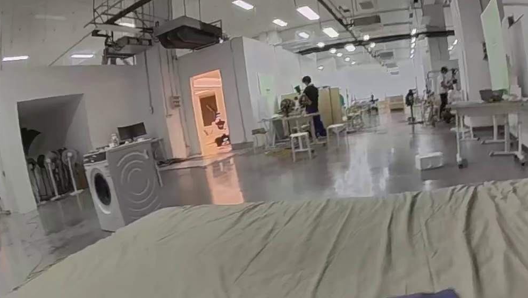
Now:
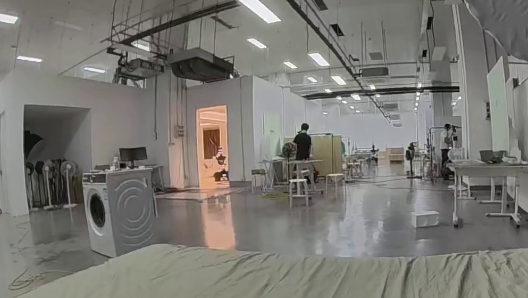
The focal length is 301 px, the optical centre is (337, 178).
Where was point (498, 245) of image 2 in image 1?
[503, 178]
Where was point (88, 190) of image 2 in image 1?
[90, 170]
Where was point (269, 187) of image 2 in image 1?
[271, 146]
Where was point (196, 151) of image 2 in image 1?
[194, 119]
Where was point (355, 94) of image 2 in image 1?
[349, 45]
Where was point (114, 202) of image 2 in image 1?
[117, 178]
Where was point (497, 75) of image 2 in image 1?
[491, 14]
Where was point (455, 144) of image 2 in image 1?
[455, 87]
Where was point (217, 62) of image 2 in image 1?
[205, 28]
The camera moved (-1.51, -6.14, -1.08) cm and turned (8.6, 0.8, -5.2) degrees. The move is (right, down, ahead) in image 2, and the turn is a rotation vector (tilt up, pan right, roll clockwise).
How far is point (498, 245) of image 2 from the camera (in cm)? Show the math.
Match in image 1: (503, 178)
Lens distortion: too large to triangulate
Depth ~ 257.1 cm
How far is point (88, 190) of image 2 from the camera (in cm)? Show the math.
Match in image 1: (90, 170)
Lens distortion: too large to triangulate
Depth ~ 239.1 cm
